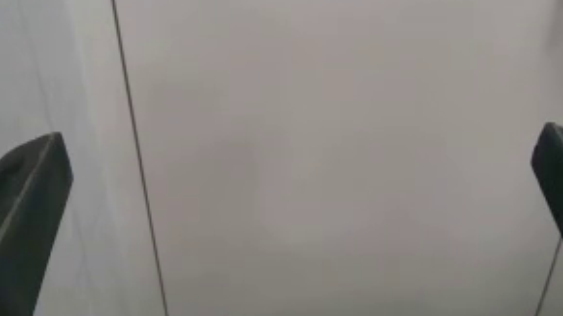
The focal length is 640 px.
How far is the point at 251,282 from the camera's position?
63.4cm

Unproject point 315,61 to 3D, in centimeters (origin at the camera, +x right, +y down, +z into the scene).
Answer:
(2.5, -7.5, 49.4)

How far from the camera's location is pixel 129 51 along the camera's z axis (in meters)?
0.478

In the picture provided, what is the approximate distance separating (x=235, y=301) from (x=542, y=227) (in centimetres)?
31.2

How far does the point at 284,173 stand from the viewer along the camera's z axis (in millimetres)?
556

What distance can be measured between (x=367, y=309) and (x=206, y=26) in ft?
1.172

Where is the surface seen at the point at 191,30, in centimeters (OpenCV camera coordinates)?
(-6.7, -9.4, 47.0)

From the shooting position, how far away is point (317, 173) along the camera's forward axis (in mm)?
560

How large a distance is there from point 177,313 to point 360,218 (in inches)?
8.57

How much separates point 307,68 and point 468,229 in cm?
24.1

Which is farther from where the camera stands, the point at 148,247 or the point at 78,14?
the point at 148,247

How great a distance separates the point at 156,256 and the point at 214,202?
0.089 meters

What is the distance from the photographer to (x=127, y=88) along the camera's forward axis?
497mm

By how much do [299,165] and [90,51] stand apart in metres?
0.198

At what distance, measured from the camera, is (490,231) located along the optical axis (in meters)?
0.617

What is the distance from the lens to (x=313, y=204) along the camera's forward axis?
58.0cm

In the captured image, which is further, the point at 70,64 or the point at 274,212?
the point at 274,212

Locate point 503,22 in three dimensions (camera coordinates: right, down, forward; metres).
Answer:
(0.168, -0.103, 0.491)

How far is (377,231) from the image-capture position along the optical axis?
606 millimetres

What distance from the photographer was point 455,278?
0.651 meters
